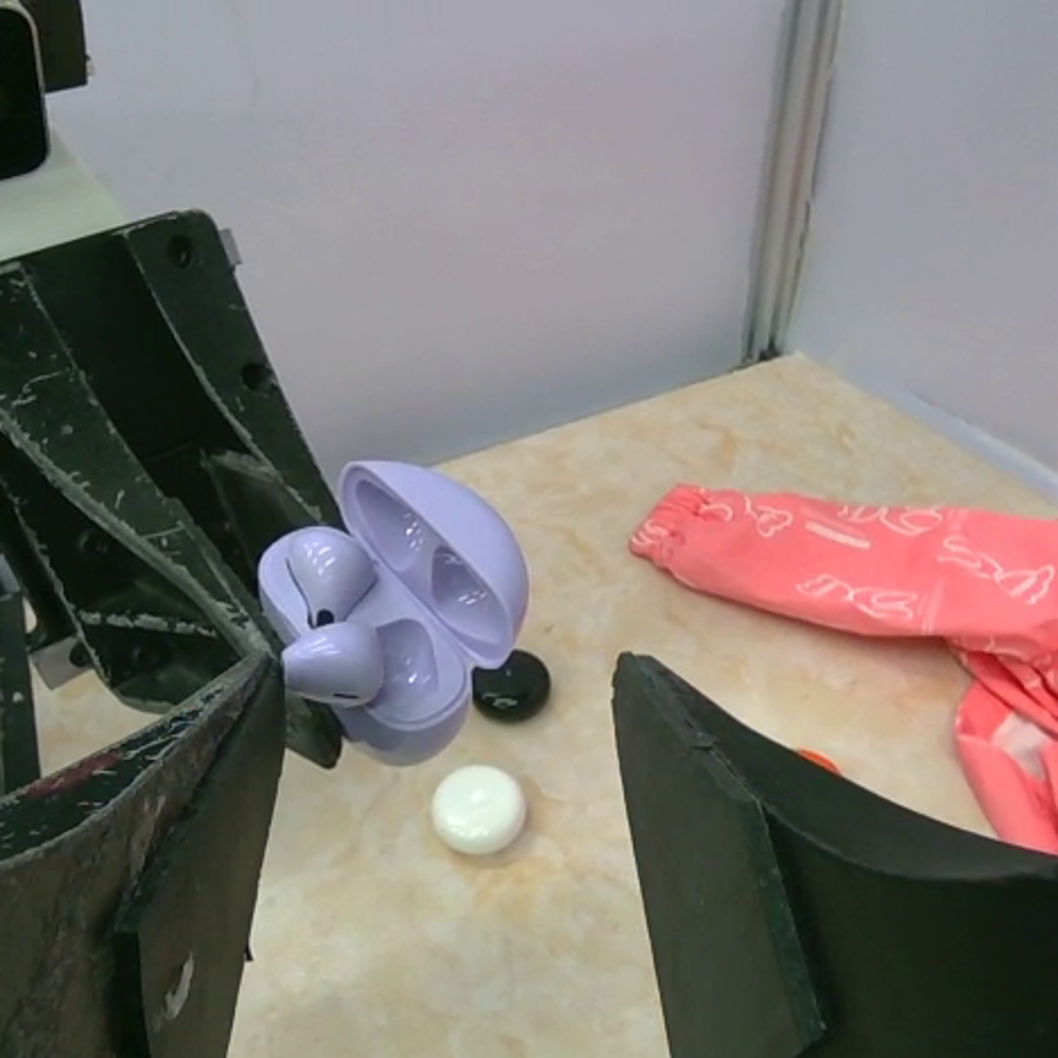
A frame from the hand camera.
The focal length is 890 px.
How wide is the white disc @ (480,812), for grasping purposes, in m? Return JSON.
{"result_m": 0.050}
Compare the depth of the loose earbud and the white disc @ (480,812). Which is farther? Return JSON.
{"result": "white disc"}
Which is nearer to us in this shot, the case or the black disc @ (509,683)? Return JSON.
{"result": "case"}
